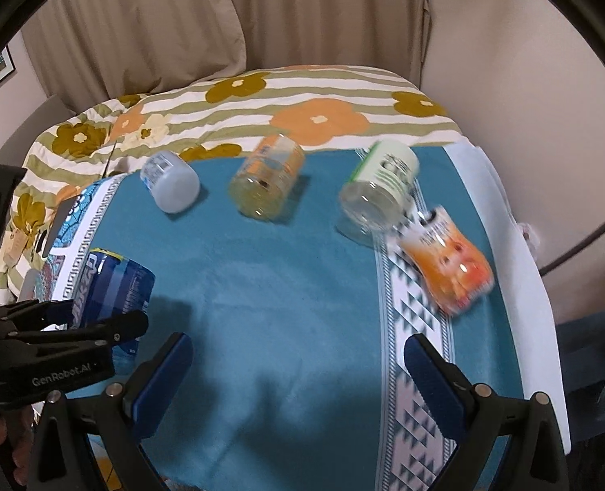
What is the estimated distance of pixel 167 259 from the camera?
249 mm

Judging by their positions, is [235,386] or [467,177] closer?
[235,386]

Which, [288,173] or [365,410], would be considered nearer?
[365,410]

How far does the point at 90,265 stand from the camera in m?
0.13

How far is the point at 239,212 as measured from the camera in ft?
0.90

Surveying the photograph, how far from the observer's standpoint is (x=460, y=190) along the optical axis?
278mm

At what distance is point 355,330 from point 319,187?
0.543ft

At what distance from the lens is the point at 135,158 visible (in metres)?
0.69

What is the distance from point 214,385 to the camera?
0.584 ft

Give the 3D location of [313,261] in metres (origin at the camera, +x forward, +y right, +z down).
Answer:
(0.237, 0.010, 0.015)

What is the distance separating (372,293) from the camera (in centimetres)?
21.6

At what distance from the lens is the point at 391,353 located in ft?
0.61

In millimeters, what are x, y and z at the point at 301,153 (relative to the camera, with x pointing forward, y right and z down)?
(264, -1, -102)

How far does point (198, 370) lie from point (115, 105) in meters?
1.53

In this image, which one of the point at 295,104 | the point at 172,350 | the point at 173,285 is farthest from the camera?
the point at 295,104

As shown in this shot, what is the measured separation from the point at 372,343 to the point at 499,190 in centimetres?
22.2

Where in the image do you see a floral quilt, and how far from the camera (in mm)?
(255, 105), 761 mm

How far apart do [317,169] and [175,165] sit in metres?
0.17

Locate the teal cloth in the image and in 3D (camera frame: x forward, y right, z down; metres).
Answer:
(276, 292), at (0.222, -0.024, 0.042)
